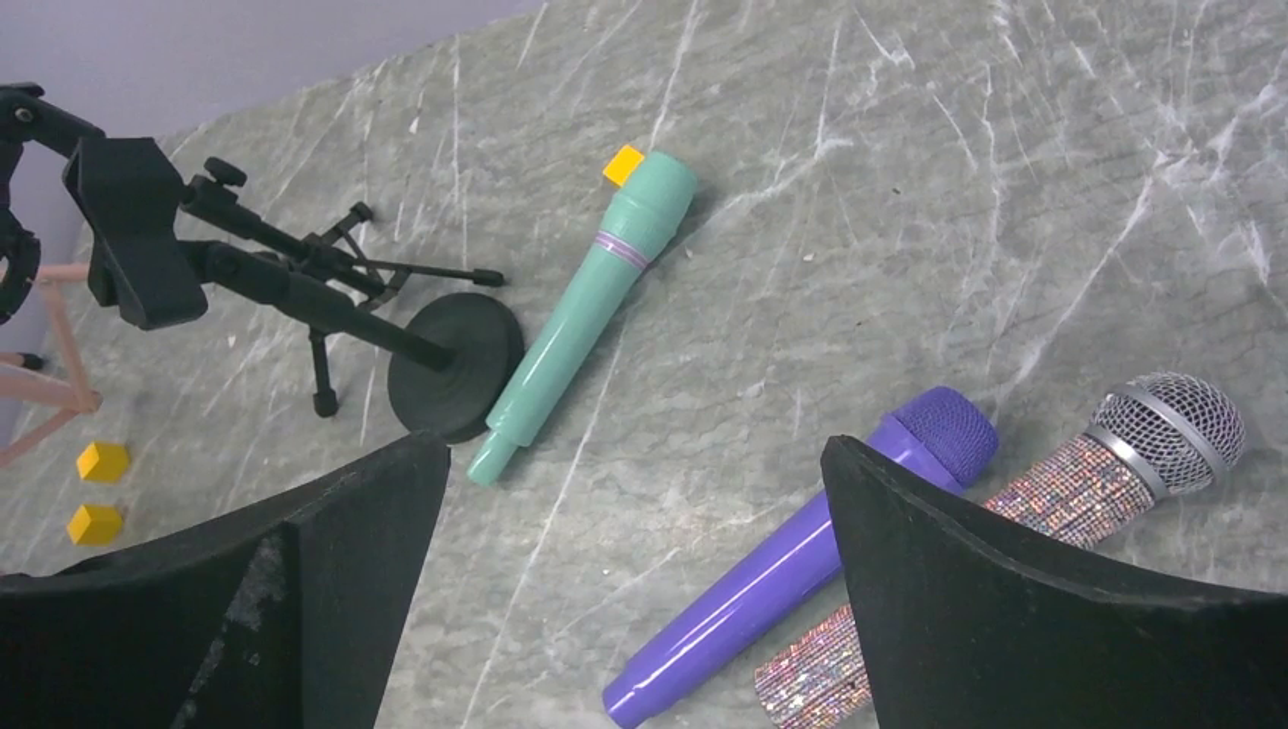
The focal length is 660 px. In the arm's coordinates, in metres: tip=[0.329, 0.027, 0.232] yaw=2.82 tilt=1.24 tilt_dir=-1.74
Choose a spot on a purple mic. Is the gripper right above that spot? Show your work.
Purple mic: at (936, 436)
Spot straight below the gripper: (810, 525)
Error right in the picture ≈ 0.062 m
Error up in the picture ≈ 0.034 m
Picture right, in the arm's axes = (cos(yaw), sin(yaw)) = (cos(2.82), sin(2.82)) = (-0.949, 0.316)
Picture up, in the arm's axes = (-sin(yaw), cos(yaw)) = (-0.316, -0.949)
Move = error right * picture right + error up * picture up = 0.062 * (-0.949, 0.316) + 0.034 * (-0.316, -0.949) = (-0.070, -0.013) m
Target = tip + move = (0.329, 0.027) + (-0.070, -0.013) = (0.259, 0.014) m
Distance to move = sqrt((-0.070)^2 + (-0.013)^2) = 0.071 m
Lined up (within 0.02 m)? 0.071 >= 0.02, so no
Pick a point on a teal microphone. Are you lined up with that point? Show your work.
Teal microphone: at (655, 178)
Spot straight below the gripper: (810, 525)
Error right in the picture ≈ -0.075 m
Error up in the picture ≈ 0.207 m
Picture right, in the arm's axes = (cos(yaw), sin(yaw)) = (cos(2.82), sin(2.82)) = (-0.949, 0.316)
Picture up, in the arm's axes = (-sin(yaw), cos(yaw)) = (-0.316, -0.949)
Move = error right * picture right + error up * picture up = -0.075 * (-0.949, 0.316) + 0.207 * (-0.316, -0.949) = (0.006, -0.220) m
Target = tip + move = (0.329, 0.027) + (0.006, -0.220) = (0.335, -0.193) m
Distance to move = sqrt(0.006^2 + (-0.220)^2) = 0.220 m
Lined up (within 0.02 m)? 0.220 >= 0.02, so no
